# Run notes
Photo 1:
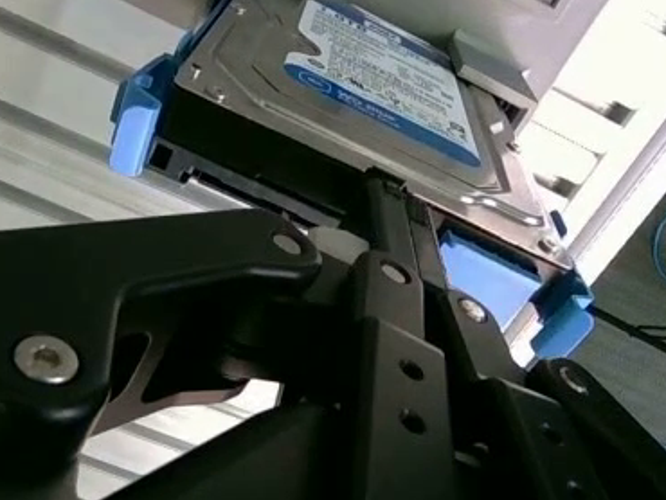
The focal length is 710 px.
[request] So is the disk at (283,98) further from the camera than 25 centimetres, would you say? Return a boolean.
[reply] false
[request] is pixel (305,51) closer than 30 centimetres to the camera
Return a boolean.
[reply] true
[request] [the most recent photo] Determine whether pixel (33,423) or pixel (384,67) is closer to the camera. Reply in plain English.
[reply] Going with pixel (33,423).
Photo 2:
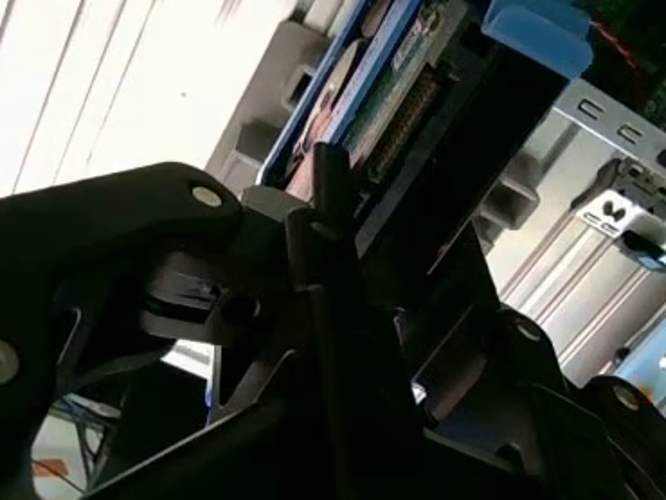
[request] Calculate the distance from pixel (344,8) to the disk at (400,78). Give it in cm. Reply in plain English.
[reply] Just about 32.3 centimetres.
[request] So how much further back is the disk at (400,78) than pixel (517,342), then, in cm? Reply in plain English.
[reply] About 2.9 centimetres.
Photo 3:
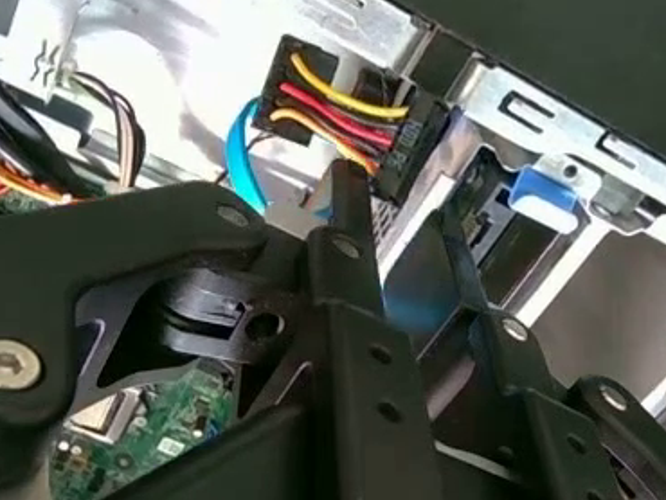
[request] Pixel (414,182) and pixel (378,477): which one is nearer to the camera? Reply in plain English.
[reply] Pixel (378,477) is the nearer one.
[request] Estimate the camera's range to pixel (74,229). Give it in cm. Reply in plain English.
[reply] Roughly 9.3 centimetres from the viewpoint.
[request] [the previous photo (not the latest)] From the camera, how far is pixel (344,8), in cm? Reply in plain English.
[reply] 44.9 centimetres from the camera.
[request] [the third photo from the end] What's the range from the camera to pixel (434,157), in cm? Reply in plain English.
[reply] Around 18.2 centimetres.
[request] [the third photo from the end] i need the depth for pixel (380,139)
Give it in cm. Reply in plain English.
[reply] Depth: 17.4 centimetres.
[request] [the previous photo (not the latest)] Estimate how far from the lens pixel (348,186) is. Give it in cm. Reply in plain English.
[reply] It's 13.4 centimetres away.
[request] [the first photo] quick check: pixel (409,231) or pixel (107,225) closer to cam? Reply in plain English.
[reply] That's pixel (107,225).
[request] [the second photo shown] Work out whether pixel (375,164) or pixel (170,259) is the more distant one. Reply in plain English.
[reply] Pixel (375,164) sits farther back.
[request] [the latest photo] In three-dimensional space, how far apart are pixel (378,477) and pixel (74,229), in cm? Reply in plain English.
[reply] About 5.1 centimetres, straight-line.
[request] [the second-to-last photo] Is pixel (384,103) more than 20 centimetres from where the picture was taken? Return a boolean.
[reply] false
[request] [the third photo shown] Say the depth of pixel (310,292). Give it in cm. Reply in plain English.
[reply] I'd say 11.0 centimetres.
